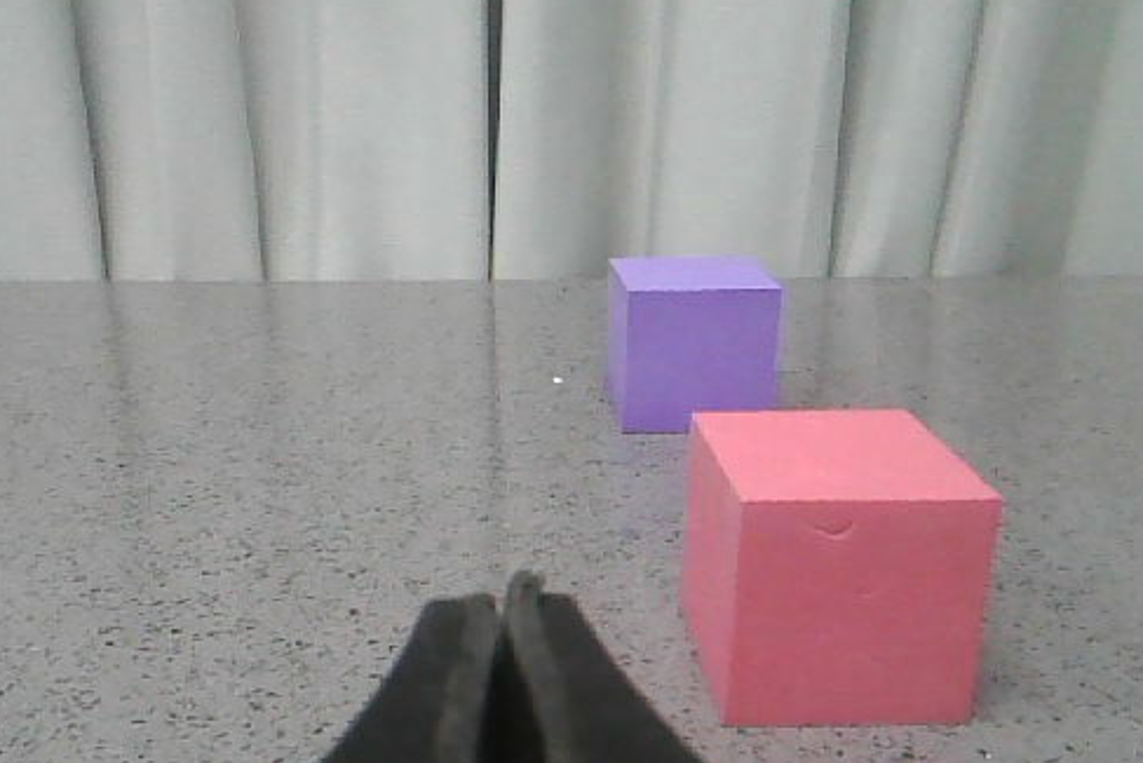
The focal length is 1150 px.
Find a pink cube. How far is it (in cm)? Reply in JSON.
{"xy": [841, 529], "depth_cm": 26.4}
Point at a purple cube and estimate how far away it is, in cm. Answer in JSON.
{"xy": [695, 322], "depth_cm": 45.4}
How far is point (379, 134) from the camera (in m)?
0.69
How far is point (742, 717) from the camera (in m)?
0.28
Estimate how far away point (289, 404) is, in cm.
50.5
